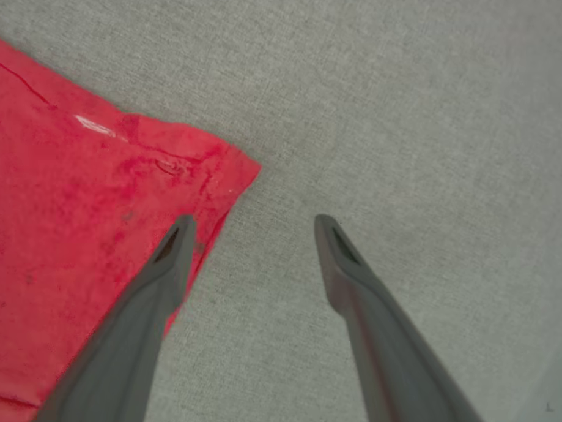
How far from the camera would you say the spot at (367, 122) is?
0.170 m
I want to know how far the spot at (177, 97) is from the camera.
0.144 m
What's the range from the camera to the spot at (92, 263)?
0.144 m
